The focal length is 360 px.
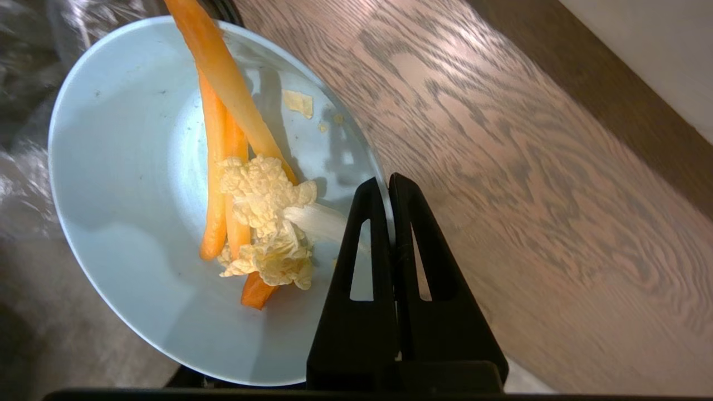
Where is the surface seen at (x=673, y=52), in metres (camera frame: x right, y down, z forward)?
(0.288, -0.136, 0.327)

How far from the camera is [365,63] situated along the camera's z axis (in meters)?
0.554

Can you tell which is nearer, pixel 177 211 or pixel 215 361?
pixel 215 361

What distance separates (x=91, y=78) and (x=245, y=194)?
5.8cm

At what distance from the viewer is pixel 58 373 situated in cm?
88.0

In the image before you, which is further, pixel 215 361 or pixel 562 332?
pixel 562 332

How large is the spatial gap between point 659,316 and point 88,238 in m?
0.902

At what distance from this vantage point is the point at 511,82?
547mm

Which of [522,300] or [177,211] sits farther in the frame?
[522,300]

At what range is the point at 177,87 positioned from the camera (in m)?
0.134

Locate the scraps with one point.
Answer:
(245, 184)

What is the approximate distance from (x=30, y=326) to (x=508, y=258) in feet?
3.509

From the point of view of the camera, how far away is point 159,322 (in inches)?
5.43

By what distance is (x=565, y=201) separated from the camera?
0.614 meters

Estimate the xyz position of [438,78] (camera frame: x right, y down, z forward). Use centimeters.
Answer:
(12.3, -18.9, 55.4)

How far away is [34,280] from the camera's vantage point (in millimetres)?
771

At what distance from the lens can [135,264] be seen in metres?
0.143

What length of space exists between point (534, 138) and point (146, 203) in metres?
0.575
